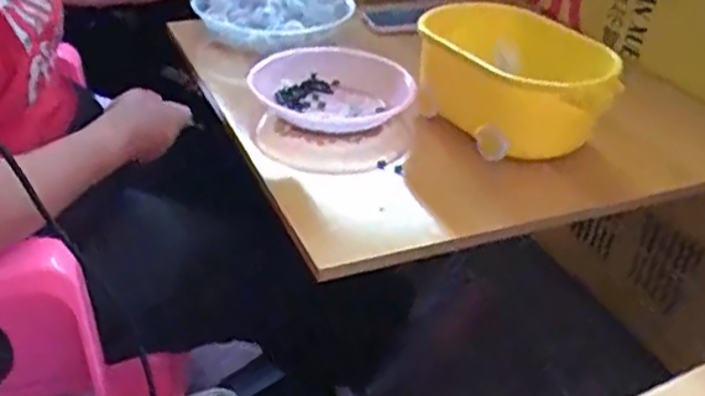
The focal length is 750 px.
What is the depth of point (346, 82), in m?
0.90
